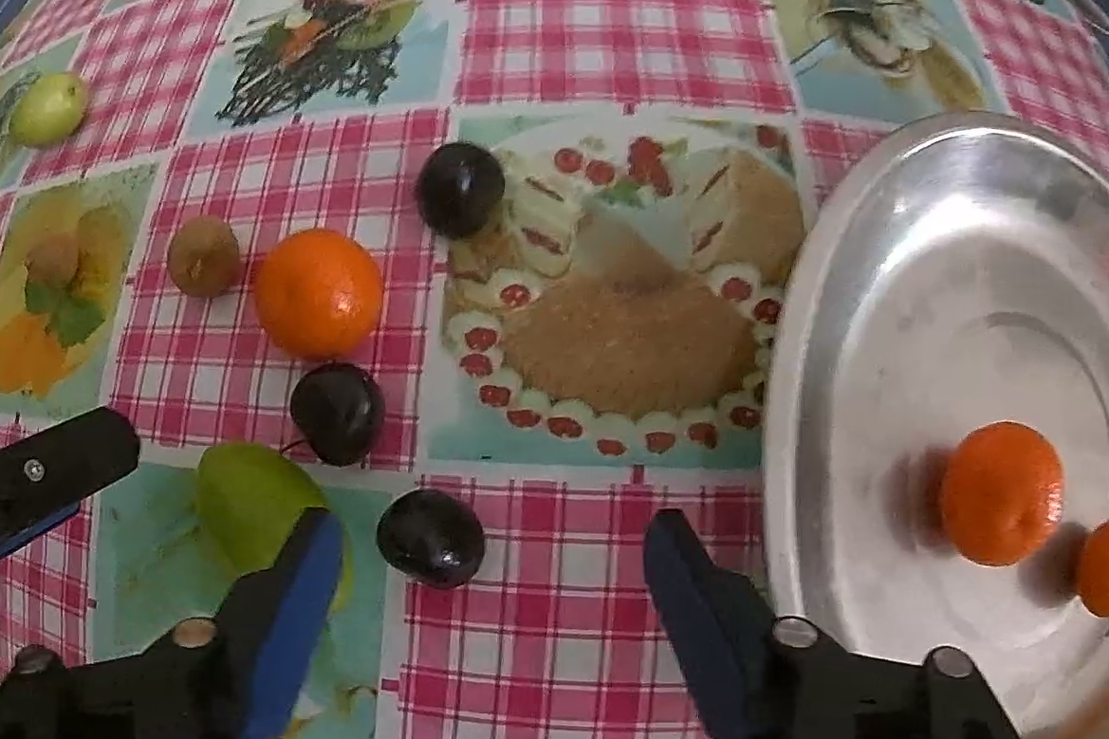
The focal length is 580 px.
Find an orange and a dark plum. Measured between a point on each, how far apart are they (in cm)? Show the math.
Orange: pixel (319, 293), depth: about 14.6 cm
Dark plum: pixel (430, 532), depth: about 13.4 cm
Gap in the image plane: about 6.6 cm
Depth gap = 14.6 - 13.4 = 1.2 cm
Total distance = sqrt(gap in the image plane^2 + depth gap^2) = sqrt(6.6^2 + 1.2^2) = 6.7 cm
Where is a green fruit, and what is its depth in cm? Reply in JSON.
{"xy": [255, 494], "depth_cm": 14.4}
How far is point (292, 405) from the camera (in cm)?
15.4
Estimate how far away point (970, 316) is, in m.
0.142
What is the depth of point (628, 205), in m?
0.170
